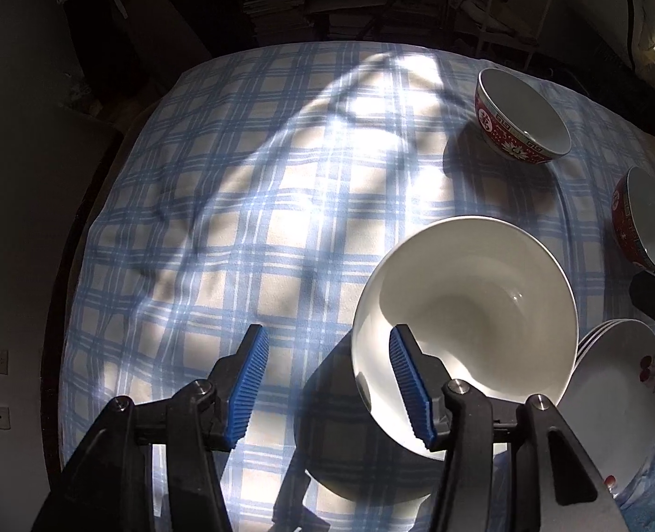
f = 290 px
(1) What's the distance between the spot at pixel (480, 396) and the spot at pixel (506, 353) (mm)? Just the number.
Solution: 125
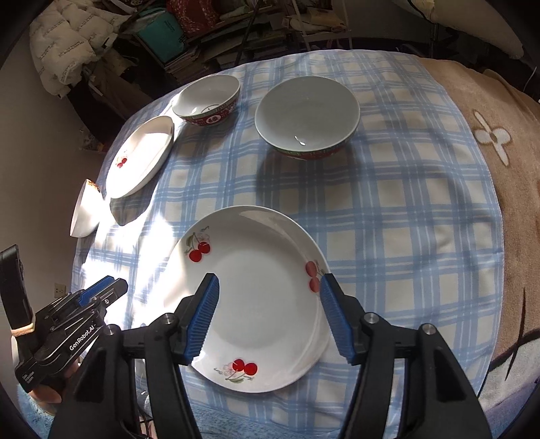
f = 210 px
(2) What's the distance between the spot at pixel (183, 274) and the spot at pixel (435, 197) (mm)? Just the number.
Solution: 293
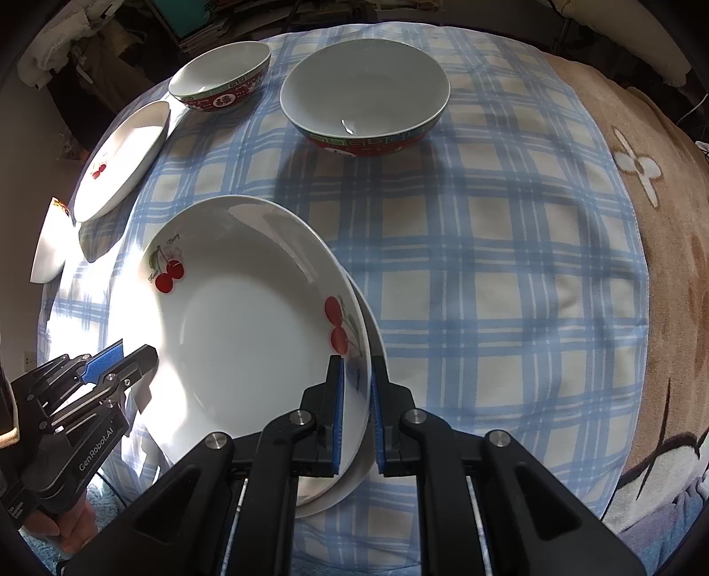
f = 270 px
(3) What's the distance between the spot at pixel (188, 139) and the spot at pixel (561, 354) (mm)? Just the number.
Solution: 374
